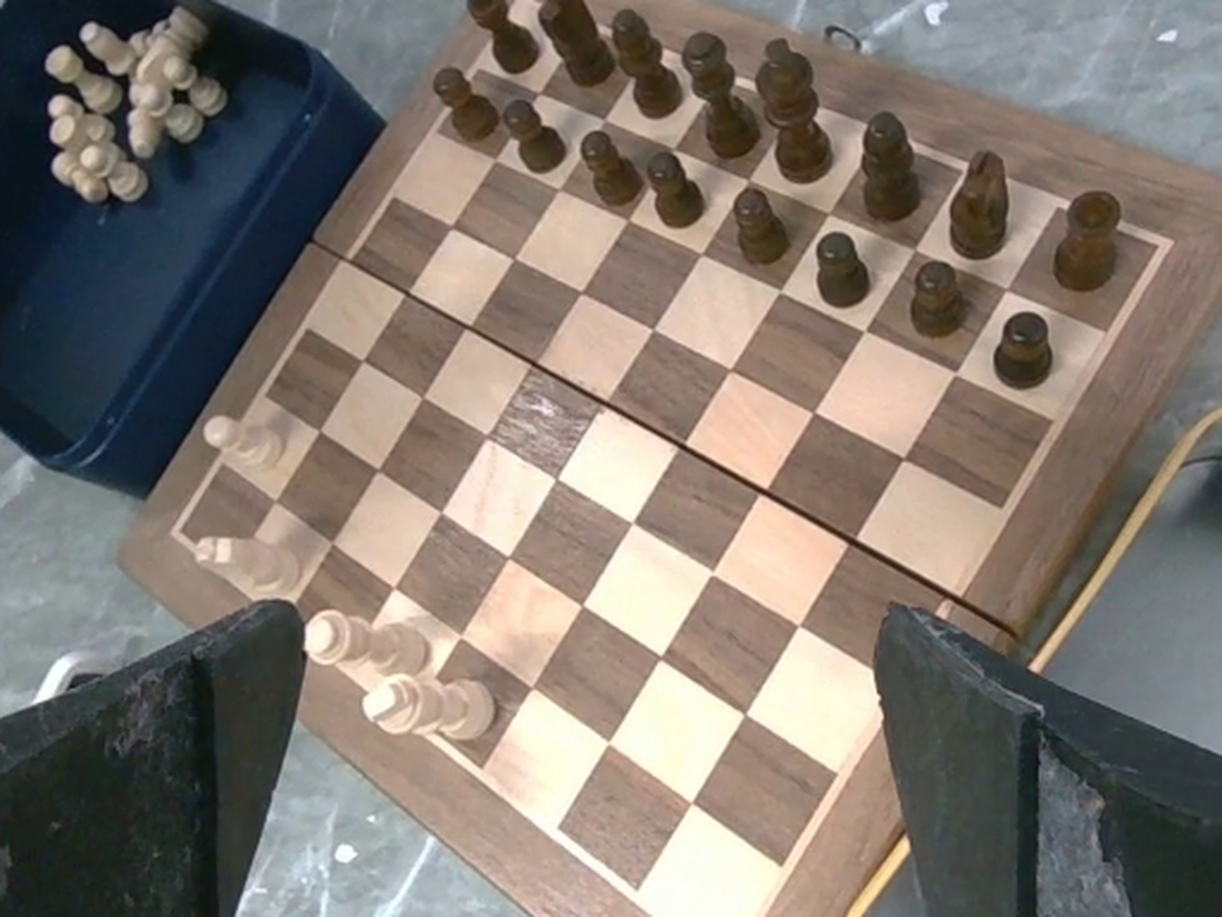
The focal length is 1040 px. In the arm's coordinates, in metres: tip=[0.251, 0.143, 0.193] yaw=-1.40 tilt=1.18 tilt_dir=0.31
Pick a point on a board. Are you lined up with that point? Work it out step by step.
Board: at (672, 818)
Going straight down, the gripper lands at: (785, 718)
Error right in the picture ≈ -0.033 m
Error up in the picture ≈ -0.028 m
Picture right, in the arm's axes = (cos(yaw), sin(yaw)) = (cos(-1.40), sin(-1.40)) = (0.170, -0.985)
Picture up, in the arm's axes = (-sin(yaw), cos(yaw)) = (0.985, 0.170)
Move = error right · picture right + error up · picture up = -0.033 · (0.170, -0.985) + (-0.028) · (0.985, 0.170) = (-0.033, 0.028) m
Goal = tip + move = (0.251, 0.143) + (-0.033, 0.028) = (0.218, 0.171) m
Length of the move = √((-0.033)² + 0.028²) = 0.043 m
Lined up (within 0.02 m)? 0.043 ≥ 0.02, so no
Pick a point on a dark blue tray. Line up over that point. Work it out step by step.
Dark blue tray: at (77, 306)
Going straight down, the gripper lands at: (785, 718)
Error right in the picture ≈ -0.315 m
Error up in the picture ≈ 0.188 m
Picture right, in the arm's axes = (cos(yaw), sin(yaw)) = (cos(-1.40), sin(-1.40)) = (0.170, -0.985)
Picture up, in the arm's axes = (-sin(yaw), cos(yaw)) = (0.985, 0.170)
Move = error right · picture right + error up · picture up = -0.315 · (0.170, -0.985) + 0.188 · (0.985, 0.170) = (0.132, 0.342) m
Goal = tip + move = (0.251, 0.143) + (0.132, 0.342) = (0.383, 0.485) m
Length of the move = √(0.132² + 0.342²) = 0.367 m
Lined up to begin with (within 0.02 m)? 0.367 ≥ 0.02, so no
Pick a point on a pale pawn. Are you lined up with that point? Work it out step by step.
Pale pawn: at (415, 703)
Going straight down, the gripper lands at: (785, 718)
Error right in the picture ≈ -0.094 m
Error up in the picture ≈ 0.002 m
Picture right, in the arm's axes = (cos(yaw), sin(yaw)) = (cos(-1.40), sin(-1.40)) = (0.170, -0.985)
Picture up, in the arm's axes = (-sin(yaw), cos(yaw)) = (0.985, 0.170)
Move = error right · picture right + error up · picture up = -0.094 · (0.170, -0.985) + 0.002 · (0.985, 0.170) = (-0.014, 0.093) m
Goal = tip + move = (0.251, 0.143) + (-0.014, 0.093) = (0.237, 0.236) m
Length of the move = √((-0.014)² + 0.093²) = 0.094 m
Lined up (within 0.02 m)? 0.094 ≥ 0.02, so no
